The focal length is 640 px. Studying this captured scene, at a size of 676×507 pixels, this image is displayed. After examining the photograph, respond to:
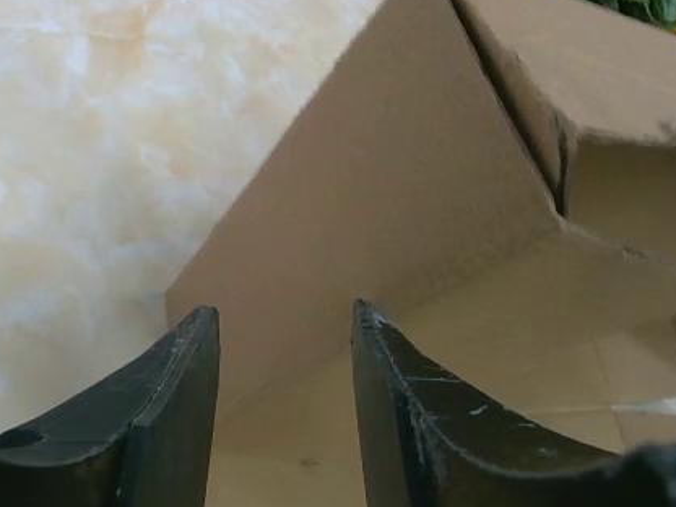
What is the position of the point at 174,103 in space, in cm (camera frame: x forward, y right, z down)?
(30.9, -8.2, -7.5)

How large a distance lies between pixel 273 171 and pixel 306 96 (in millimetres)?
181

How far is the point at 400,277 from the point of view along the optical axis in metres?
0.141

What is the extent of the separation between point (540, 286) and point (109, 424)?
93 mm

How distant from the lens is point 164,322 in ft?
0.845

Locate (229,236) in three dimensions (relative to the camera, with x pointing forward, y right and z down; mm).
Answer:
(215, -37, -6)

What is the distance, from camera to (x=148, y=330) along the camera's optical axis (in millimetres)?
252

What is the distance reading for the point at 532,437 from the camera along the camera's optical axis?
2.97 inches

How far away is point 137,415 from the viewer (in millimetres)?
82

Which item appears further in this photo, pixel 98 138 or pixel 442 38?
pixel 98 138

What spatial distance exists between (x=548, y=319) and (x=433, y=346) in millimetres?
30

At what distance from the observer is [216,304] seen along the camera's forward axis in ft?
0.721

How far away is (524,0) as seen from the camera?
5.45 inches

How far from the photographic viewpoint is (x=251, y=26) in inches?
14.25

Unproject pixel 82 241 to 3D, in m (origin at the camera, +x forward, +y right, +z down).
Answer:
(0.253, -0.106, -0.005)

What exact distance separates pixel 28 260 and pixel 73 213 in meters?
0.029

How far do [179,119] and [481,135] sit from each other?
218mm

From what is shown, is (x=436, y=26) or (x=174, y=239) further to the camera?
(x=174, y=239)

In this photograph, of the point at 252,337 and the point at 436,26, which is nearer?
the point at 436,26

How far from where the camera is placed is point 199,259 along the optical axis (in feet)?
0.779

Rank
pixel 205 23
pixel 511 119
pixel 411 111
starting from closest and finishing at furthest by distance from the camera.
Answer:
pixel 511 119
pixel 411 111
pixel 205 23

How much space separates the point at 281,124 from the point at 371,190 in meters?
0.202

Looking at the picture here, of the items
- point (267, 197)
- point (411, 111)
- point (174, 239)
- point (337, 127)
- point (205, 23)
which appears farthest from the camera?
point (205, 23)
